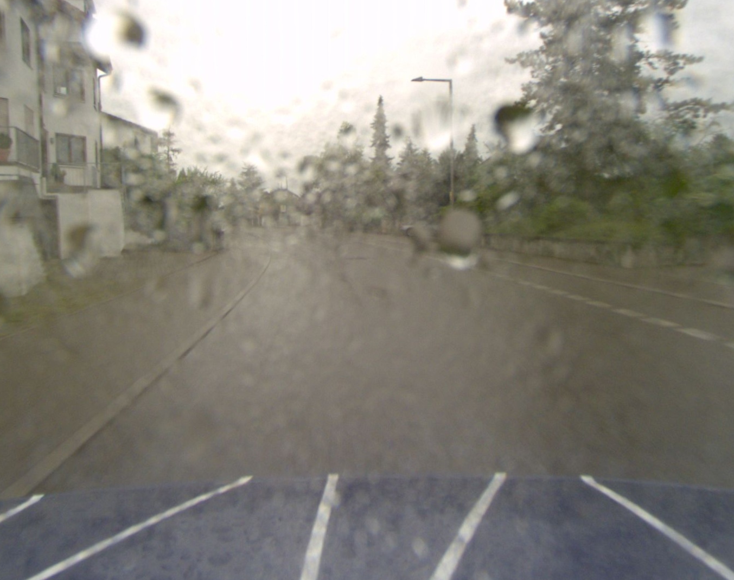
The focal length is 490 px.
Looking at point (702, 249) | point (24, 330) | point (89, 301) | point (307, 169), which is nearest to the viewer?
point (24, 330)

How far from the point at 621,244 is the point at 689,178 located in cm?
1063

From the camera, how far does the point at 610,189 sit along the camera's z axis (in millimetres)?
20178

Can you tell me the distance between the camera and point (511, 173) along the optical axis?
78.7ft

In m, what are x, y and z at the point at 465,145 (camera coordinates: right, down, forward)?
(7.87, -11.64, 38.97)

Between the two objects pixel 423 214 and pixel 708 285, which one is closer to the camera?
pixel 708 285

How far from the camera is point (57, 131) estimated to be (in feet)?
60.4

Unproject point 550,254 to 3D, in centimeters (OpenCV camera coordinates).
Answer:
(575, -117, 1599)

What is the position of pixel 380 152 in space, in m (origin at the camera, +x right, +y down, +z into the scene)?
(1.49, -16.25, 56.86)

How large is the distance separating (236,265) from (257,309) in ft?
29.6

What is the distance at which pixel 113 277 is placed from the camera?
13967 mm

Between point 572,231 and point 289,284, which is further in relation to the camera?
point 572,231

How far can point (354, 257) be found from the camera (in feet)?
69.5

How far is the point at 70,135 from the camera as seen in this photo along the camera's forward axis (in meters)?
18.9

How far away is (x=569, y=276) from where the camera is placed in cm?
1228

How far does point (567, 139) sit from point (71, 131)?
20261mm

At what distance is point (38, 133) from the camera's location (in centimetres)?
1643

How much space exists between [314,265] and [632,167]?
14286mm

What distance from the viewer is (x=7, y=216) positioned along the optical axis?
1658cm

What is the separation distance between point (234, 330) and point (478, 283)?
6378 millimetres

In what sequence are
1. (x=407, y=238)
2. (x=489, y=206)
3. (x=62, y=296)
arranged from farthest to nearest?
(x=407, y=238)
(x=489, y=206)
(x=62, y=296)

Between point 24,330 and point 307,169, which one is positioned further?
point 307,169

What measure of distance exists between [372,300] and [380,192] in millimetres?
40199
